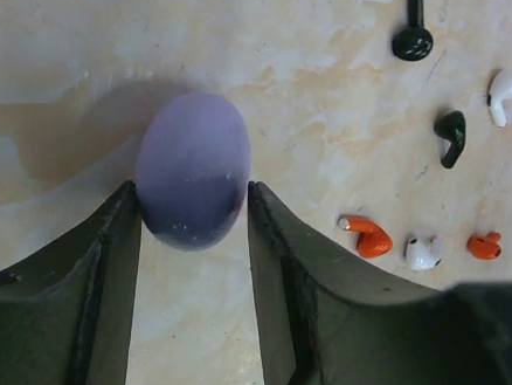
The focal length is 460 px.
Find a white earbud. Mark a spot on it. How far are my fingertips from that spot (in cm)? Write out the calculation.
Where the fingertips would meet: at (195, 194), depth: about 14.9 cm
White earbud: at (505, 88), depth: about 24.5 cm
Ahead = object depth - fingertip depth = 24.5 - 14.9 = 9.6 cm
Right of the fingertips: about 16.8 cm
Down from the fingertips: about -4.5 cm
Distance = sqrt(ahead^2 + right^2 + down^2) = sqrt(9.6^2 + 16.8^2 + (-4.5)^2) = 19.9 cm
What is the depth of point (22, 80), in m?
0.13
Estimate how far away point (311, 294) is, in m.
0.07
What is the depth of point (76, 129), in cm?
14.1
